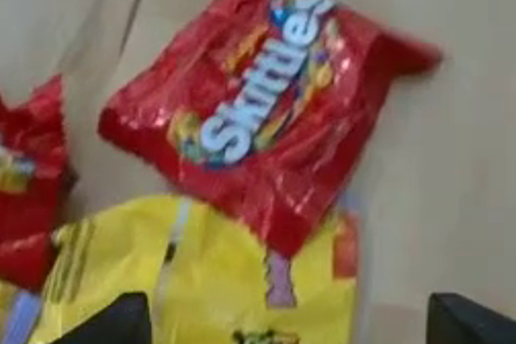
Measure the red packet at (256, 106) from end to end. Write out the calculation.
Actual size ≈ 6.7 cm
Opposite edges: (190, 195), (334, 2)
Size in pixels = sqrt((334 - 190)^2 + (195 - 2)^2) = 241 px
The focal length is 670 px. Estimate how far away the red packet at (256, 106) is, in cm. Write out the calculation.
Depth = focal length * actual size / size in pixels = 670 * 6.7 / 241 = 18.6 cm
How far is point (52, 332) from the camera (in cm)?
15.9
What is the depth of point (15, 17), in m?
0.225
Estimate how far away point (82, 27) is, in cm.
21.7
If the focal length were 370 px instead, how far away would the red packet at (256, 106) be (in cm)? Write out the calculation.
Depth = focal length * actual size / size in pixels = 370 * 6.7 / 241 = 10.3 cm
